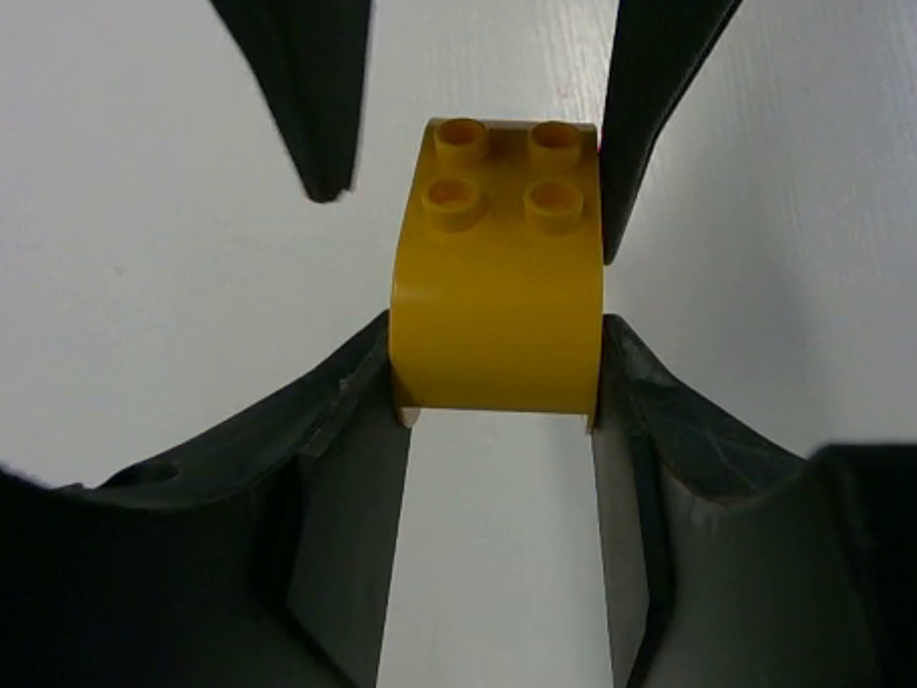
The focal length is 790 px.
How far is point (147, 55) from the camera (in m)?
0.436
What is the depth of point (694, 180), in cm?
36.4
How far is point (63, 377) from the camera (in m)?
0.406
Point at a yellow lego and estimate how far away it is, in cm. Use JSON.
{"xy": [495, 290], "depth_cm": 11.8}
